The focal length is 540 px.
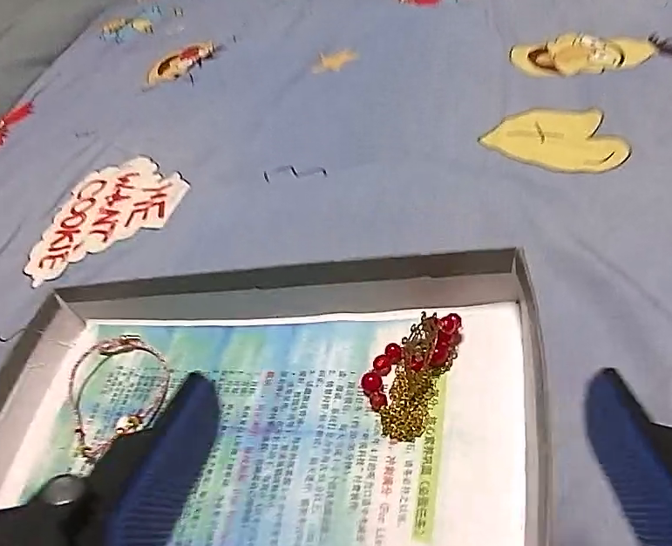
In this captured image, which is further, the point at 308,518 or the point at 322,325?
the point at 322,325

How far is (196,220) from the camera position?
378 millimetres

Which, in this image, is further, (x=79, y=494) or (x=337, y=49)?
(x=337, y=49)

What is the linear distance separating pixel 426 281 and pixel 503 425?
0.247ft

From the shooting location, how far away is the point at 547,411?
0.163 m

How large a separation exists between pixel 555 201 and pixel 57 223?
16.14 inches

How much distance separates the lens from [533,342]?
0.192 metres

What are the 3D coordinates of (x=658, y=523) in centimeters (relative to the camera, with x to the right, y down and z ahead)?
(5.2, 4.3, 7.1)

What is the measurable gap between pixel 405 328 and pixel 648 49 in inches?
13.30

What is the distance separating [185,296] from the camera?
0.292 metres

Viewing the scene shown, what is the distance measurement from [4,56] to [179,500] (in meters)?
1.016

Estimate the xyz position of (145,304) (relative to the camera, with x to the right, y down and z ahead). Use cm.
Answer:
(-11.4, 2.0, 30.7)

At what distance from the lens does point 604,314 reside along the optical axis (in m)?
0.221

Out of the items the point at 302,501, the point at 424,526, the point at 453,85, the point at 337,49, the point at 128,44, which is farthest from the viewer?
the point at 128,44

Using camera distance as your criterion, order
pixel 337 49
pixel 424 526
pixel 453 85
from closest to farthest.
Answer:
pixel 424 526, pixel 453 85, pixel 337 49

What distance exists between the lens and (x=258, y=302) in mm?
280

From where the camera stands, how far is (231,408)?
0.255m

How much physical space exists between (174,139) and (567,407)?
1.378 ft

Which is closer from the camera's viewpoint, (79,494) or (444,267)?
(79,494)

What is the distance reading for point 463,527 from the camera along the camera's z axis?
17.8cm

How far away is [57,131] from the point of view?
1.978ft

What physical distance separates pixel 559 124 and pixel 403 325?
18.9 cm

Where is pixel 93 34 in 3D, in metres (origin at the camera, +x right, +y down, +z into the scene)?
(-0.467, -0.434, 0.863)
